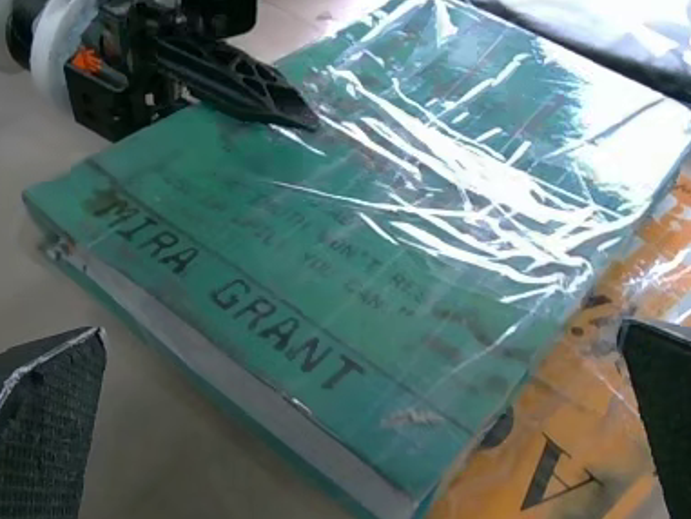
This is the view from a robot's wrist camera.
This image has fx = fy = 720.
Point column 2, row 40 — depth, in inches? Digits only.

11

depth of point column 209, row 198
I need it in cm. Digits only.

24

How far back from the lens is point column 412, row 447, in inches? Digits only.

7

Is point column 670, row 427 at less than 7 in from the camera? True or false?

true

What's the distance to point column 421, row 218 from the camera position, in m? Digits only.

0.25

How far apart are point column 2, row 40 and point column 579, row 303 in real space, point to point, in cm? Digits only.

25

